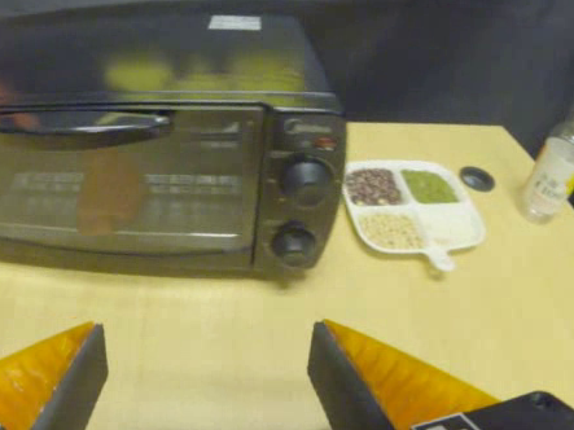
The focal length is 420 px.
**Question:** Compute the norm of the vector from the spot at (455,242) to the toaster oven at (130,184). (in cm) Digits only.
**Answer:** 33.7

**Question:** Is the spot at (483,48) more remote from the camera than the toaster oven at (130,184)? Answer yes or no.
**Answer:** yes

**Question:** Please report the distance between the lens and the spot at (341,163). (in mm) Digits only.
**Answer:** 282

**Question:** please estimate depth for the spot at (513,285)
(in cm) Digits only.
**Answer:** 40.0

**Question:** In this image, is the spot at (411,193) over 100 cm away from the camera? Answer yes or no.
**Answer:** no

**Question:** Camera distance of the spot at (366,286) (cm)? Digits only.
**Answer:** 39.6

